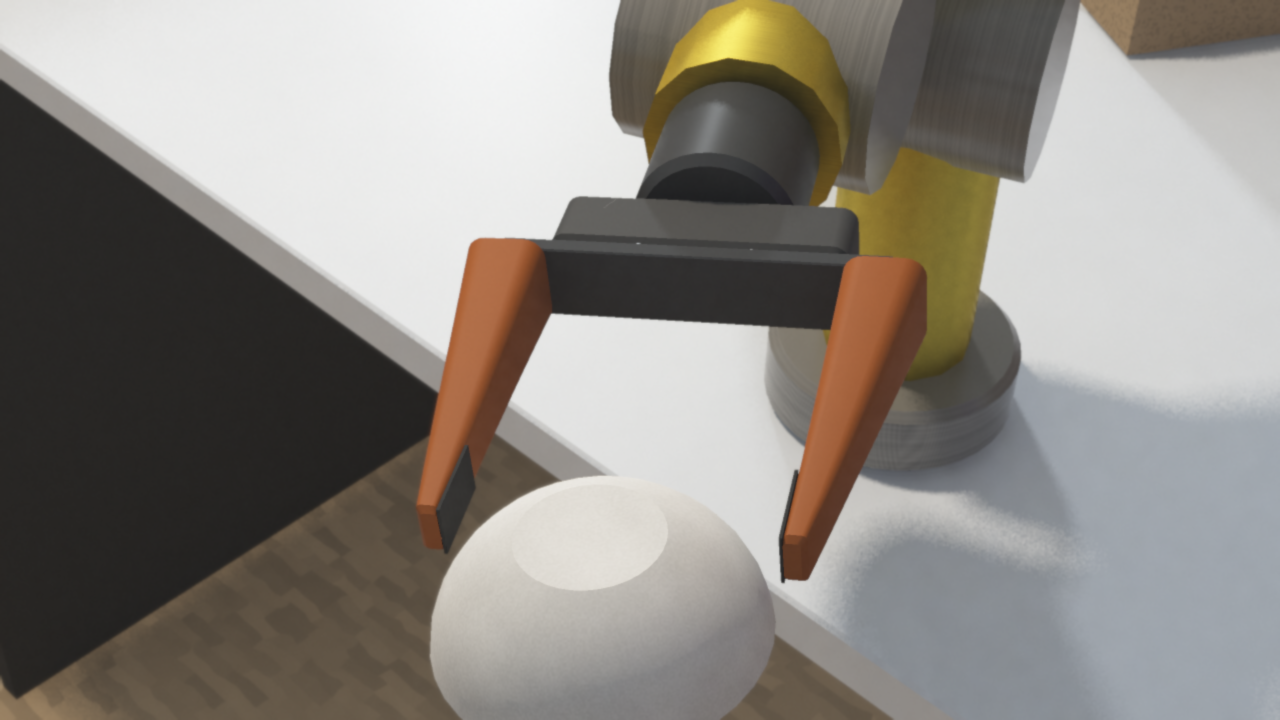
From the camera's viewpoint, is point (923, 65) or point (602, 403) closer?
point (923, 65)

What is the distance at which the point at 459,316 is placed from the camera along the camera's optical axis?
1.815 ft

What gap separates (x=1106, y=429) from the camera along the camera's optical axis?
0.874 metres

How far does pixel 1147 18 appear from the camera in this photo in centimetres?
109.2

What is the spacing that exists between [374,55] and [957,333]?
410 millimetres

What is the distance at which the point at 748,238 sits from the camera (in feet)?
1.873

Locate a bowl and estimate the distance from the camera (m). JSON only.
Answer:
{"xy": [601, 609], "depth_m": 0.451}

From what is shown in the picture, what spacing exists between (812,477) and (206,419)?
4.120 feet

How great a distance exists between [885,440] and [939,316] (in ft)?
0.190

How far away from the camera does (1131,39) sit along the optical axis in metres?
1.099

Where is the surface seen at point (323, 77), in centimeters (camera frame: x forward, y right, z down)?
(106.9, -17.3, -15.5)

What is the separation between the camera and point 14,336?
1.470 m

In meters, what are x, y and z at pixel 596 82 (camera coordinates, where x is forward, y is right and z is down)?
(1.074, -0.024, -0.152)

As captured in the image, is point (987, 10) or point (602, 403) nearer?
point (987, 10)

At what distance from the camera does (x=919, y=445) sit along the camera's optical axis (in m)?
0.836

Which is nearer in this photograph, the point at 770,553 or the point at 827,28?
the point at 827,28

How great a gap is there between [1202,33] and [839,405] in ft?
2.256

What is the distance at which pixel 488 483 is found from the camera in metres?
1.882
